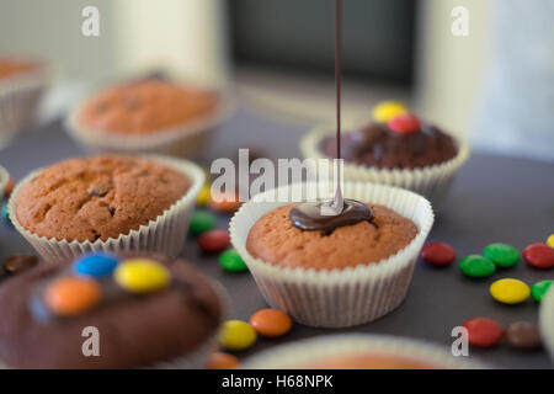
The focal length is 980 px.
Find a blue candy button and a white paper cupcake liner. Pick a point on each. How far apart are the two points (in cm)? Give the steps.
Blue candy button: pixel (96, 265), depth ≈ 27.3 cm
White paper cupcake liner: pixel (356, 349), depth ≈ 26.6 cm
Difference across the image ≈ 7.5 cm
Depth difference = 27.3 − 26.6 = 0.7 cm
Total distance = √(difference across the image² + depth difference²) = √(7.5² + 0.7²) = 7.5 cm
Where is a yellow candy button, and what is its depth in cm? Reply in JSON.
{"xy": [142, 276], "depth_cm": 26.8}
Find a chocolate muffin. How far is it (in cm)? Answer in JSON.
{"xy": [97, 197], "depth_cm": 35.5}
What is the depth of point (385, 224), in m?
0.330
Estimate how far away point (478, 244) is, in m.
0.369
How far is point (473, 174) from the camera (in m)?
0.441
